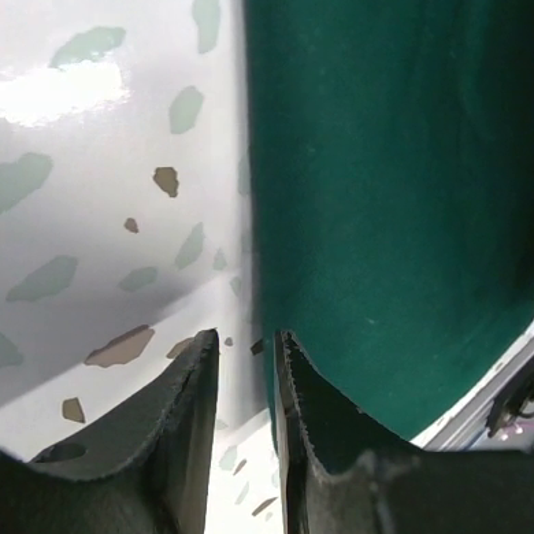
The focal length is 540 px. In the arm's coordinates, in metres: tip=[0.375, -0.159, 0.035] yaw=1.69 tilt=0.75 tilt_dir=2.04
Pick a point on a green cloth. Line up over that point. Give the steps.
Green cloth: pixel (467, 80)
Where the gripper would land: (199, 295)
Offset right in the picture ≈ 0.129 m
Offset up in the picture ≈ 0.040 m
Picture right, in the arm's axes = (cos(yaw), sin(yaw)) = (cos(1.69), sin(1.69)) = (-0.119, 0.993)
Picture up, in the arm's axes = (-sin(yaw), cos(yaw)) = (-0.993, -0.119)
Move = offset right · picture right + offset up · picture up = 0.129 · (-0.119, 0.993) + 0.040 · (-0.993, -0.119) = (-0.055, 0.123) m
New position = tip + move = (0.375, -0.159) + (-0.055, 0.123) = (0.320, -0.036) m
Distance to move = √((-0.055)² + 0.123²) = 0.135 m
Lined up to begin with (within 0.02 m)? 0.135 ≥ 0.02, so no
